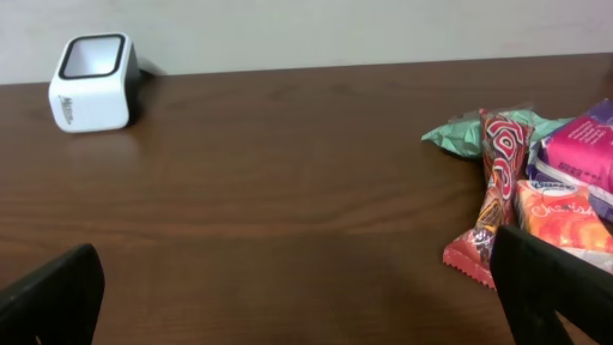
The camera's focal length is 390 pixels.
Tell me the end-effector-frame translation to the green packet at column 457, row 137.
0.171 m to the right / 0.098 m down / 0.279 m forward
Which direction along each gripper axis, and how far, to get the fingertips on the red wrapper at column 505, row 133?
0.193 m to the right / 0.075 m down / 0.238 m forward
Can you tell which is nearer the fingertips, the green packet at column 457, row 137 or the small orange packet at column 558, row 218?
The small orange packet
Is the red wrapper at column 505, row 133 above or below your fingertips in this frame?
Above
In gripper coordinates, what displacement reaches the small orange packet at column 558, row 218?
0.203 m to the right / 0.110 m down / 0.164 m forward
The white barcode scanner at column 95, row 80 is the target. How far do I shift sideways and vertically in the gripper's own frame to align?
0.215 m to the left / 0.061 m down
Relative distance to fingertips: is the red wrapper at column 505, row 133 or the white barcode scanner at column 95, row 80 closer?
The red wrapper
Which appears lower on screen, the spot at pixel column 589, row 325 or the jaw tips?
The spot at pixel column 589, row 325
